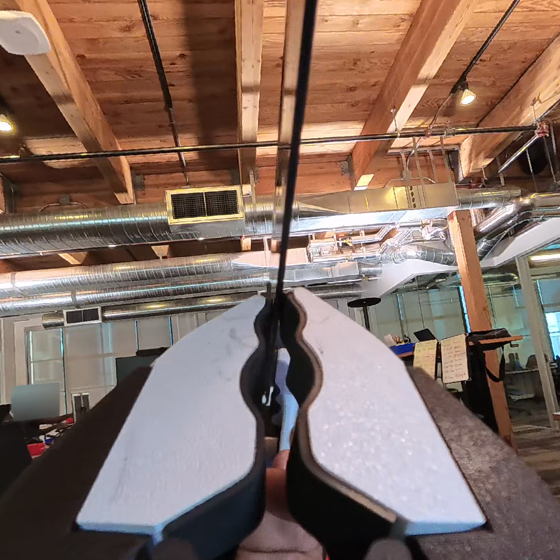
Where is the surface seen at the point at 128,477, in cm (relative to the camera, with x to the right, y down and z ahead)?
(-2.6, 3.4, 6.7)

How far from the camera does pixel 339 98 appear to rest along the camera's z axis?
12.828 feet

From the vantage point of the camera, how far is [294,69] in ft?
10.265

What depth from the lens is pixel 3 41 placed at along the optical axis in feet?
7.801

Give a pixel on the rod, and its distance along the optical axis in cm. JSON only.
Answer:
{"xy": [309, 44], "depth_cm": 11.2}

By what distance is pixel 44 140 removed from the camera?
3.858m

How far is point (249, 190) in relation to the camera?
14.631 ft

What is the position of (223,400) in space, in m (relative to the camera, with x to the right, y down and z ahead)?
(-0.012, 0.025, 0.083)

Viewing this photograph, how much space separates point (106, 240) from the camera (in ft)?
13.261

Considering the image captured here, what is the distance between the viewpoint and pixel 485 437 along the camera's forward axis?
0.074m

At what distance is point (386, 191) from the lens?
14.312ft
